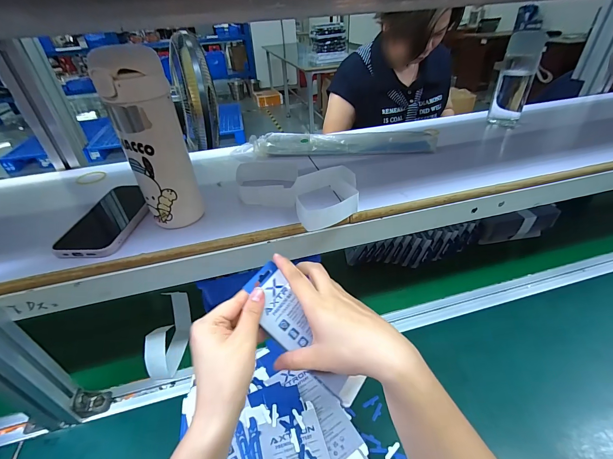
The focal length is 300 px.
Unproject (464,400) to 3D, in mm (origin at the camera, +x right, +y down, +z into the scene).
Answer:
(225, 244, 428)

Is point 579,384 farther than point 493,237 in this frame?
No

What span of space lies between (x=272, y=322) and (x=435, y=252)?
430 millimetres

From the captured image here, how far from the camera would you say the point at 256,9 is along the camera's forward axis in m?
0.24

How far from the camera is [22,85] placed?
461 millimetres

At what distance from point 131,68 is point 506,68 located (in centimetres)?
64.4

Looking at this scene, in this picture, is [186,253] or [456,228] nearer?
[186,253]

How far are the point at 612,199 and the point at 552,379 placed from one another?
2.750 feet

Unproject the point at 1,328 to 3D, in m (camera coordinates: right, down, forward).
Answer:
(-0.334, 0.109, 0.328)

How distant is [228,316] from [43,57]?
1.793ft

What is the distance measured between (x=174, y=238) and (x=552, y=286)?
670mm

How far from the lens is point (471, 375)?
45.6 cm

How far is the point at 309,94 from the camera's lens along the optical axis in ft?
8.84

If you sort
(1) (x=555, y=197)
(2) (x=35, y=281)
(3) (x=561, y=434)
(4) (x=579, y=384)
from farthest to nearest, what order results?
1. (1) (x=555, y=197)
2. (4) (x=579, y=384)
3. (3) (x=561, y=434)
4. (2) (x=35, y=281)

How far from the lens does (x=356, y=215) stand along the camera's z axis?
1.281 ft

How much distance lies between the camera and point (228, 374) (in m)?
0.26

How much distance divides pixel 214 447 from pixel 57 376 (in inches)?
11.41

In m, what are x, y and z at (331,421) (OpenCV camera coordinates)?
(0.033, 0.250, 0.391)

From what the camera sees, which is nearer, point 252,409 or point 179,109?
point 252,409

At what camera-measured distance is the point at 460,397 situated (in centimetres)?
43.1

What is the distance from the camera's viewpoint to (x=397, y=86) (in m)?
0.96

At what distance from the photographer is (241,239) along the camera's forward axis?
363 mm

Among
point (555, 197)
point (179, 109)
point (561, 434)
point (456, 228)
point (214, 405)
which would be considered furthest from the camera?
point (179, 109)
